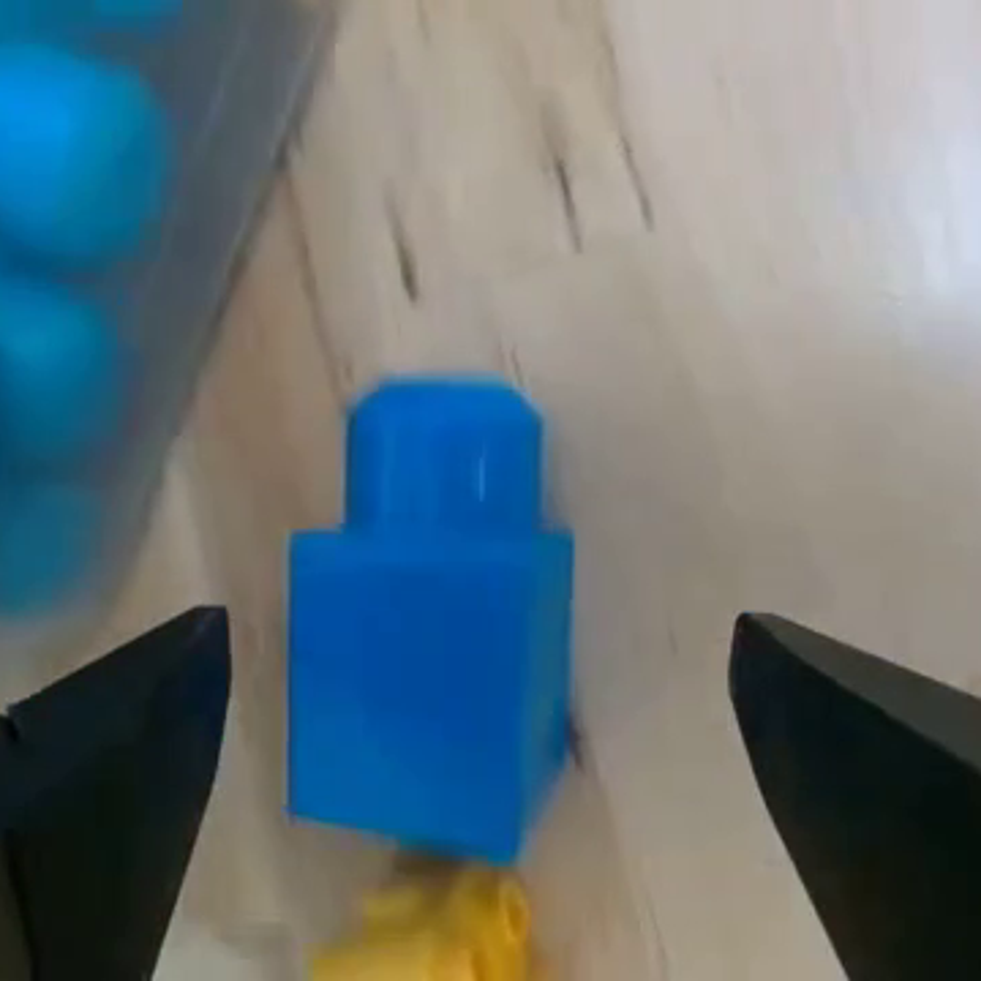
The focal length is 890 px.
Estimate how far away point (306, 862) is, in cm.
15.5
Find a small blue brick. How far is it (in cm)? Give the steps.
Pixel: (429, 589)
Edges: (430, 377), (430, 846)
Size in the image = 846 - 377 = 469 px
Actual size ≈ 6.1 cm
Depth = focal length · actual size / size in the image = 890 · 6.1 / 469 = 11.6 cm
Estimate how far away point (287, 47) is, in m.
0.143
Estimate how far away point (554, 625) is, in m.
0.122
